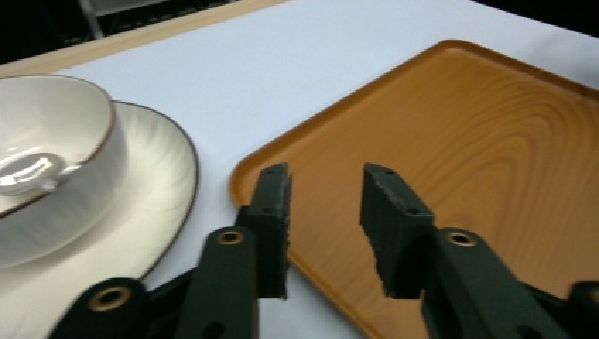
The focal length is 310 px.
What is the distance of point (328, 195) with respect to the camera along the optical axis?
0.227 m

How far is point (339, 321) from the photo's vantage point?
0.554 feet

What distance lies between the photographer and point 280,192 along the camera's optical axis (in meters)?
0.088

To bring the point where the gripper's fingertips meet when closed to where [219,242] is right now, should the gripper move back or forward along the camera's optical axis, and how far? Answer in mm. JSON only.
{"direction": "back", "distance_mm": 45}

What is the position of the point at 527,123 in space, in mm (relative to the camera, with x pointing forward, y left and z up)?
(303, -227, 46)

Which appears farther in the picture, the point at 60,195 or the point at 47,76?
the point at 47,76

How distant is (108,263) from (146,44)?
32.8 cm

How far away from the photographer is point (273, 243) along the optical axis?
77 millimetres

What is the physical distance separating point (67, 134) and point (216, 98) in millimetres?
138

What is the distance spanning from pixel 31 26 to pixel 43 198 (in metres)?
1.368

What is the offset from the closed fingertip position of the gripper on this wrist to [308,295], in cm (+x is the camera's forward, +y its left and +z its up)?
(6.4, 0.4, -6.6)

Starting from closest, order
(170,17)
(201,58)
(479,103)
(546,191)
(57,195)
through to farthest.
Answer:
(57,195) → (546,191) → (479,103) → (201,58) → (170,17)

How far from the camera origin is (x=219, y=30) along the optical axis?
410 millimetres

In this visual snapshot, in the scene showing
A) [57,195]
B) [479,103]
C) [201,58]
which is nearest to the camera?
[57,195]

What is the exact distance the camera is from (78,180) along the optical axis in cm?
13.8

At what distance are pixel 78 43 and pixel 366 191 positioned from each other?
1.813 metres

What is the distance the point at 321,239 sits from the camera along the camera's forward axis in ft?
0.662

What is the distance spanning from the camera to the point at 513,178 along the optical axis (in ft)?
0.820

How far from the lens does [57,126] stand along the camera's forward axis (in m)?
0.196

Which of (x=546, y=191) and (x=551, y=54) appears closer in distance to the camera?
(x=546, y=191)

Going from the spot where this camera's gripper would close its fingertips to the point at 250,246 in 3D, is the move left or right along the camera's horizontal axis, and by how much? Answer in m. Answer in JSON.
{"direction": "left", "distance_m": 0.020}

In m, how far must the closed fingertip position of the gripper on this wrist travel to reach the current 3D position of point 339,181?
0.126

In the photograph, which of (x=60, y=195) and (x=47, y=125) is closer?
(x=60, y=195)

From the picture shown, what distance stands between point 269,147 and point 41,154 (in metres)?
0.150

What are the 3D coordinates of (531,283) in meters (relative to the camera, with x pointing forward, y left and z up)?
(0.189, -0.144, -0.071)

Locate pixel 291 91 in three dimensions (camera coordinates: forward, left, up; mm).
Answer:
(324, 8, 83)

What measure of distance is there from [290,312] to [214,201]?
0.095m
